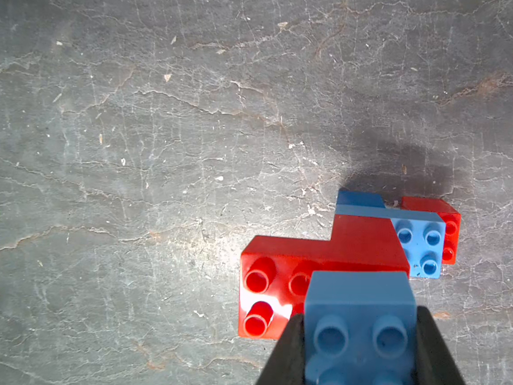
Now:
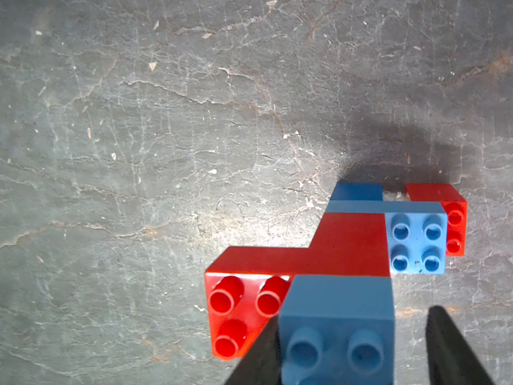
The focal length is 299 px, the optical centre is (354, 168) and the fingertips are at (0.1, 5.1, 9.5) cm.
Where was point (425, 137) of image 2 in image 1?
[420, 150]
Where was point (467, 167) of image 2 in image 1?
[459, 179]
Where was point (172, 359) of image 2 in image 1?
[167, 367]
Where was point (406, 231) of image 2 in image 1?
[409, 236]
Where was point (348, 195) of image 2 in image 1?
[352, 201]
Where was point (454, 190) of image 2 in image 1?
[445, 203]
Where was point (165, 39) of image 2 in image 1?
[181, 53]
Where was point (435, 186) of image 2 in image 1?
[427, 199]
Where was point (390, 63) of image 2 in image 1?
[389, 82]
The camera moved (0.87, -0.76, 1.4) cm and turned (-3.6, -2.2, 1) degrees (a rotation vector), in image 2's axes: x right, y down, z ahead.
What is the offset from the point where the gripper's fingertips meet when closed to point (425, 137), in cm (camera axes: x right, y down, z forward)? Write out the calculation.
Match in image 1: (420, 150)
Lens distortion: small
Without the rotation = (420, 150) rotated by (3.6, 2.2, -1) degrees = (432, 130)
Shift in x = 432 - 425 = 7 px, too small to triangulate
Depth ≈ 20.6 cm
Right of the camera = (x - centre x) * depth / focal length = (425 - 354) * 20.6 / 299 = 4.9 cm
Down from the camera = (y - centre y) * depth / focal length = (137 - 168) * 20.6 / 299 = -2.1 cm
From the fingertips = (right, down, depth) - fingertips = (4.9, -2.1, 20.6) - (0.1, 5.1, 9.5) = (4.8, -7.2, 11.1) cm
Would closing now pinch that exact spot? no
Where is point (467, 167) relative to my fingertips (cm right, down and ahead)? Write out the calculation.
Match in image 1: (459, 179)
Lens distortion: small
Without the rotation = (459, 179) rotated by (3.6, 2.2, -1) degrees = (472, 158)
Shift in y = 158 - 167 = -9 px, too small to triangulate
Depth ≈ 20.9 cm
Right of the camera = (x - centre x) * depth / focal length = (467 - 354) * 20.9 / 299 = 7.9 cm
Down from the camera = (y - centre y) * depth / focal length = (167 - 168) * 20.9 / 299 = -0.1 cm
From the fingertips = (right, down, depth) - fingertips = (7.9, -0.1, 20.9) - (0.1, 5.1, 9.5) = (7.8, -5.2, 11.4) cm
Would closing now pinch that exact spot? no
